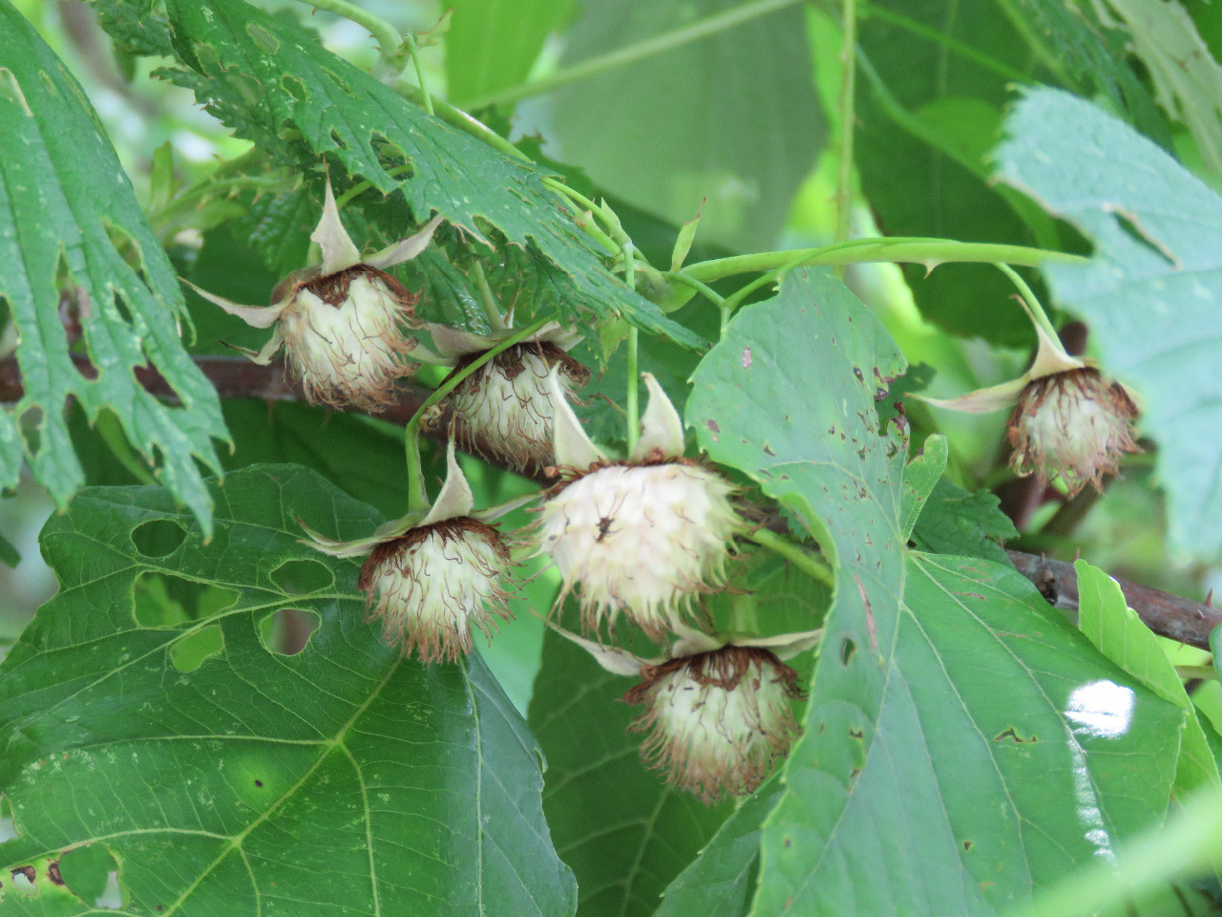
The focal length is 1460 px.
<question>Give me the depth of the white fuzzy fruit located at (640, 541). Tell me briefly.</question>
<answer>Roughly 100 millimetres from the viewpoint.</answer>
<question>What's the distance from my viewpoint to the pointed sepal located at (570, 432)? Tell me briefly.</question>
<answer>Approximately 106 millimetres.</answer>
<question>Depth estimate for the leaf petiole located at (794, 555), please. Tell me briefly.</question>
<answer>Depth: 115 millimetres.</answer>
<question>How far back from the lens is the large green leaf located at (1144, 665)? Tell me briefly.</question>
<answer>Close to 118 millimetres.</answer>
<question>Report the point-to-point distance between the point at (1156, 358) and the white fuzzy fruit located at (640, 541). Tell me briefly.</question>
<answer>I get 35 millimetres.</answer>
